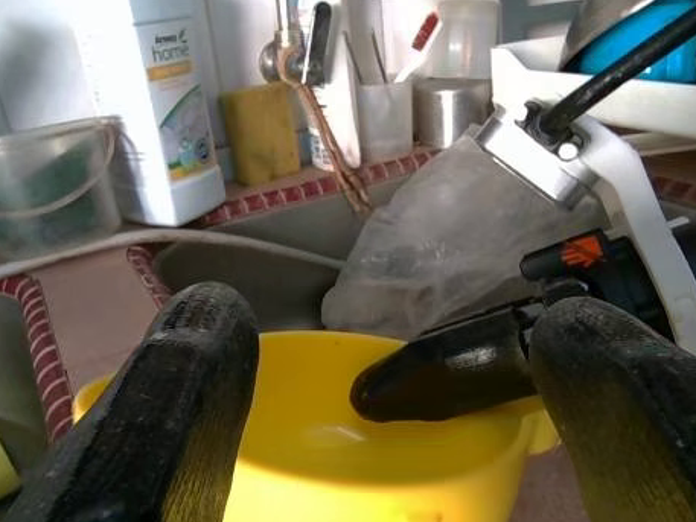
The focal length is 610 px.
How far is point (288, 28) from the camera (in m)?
0.578
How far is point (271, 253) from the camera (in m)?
0.558
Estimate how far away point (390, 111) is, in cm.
63.0
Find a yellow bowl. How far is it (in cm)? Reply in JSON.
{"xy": [358, 518], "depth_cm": 13.9}
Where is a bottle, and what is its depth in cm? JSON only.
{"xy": [131, 23], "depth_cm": 44.7}
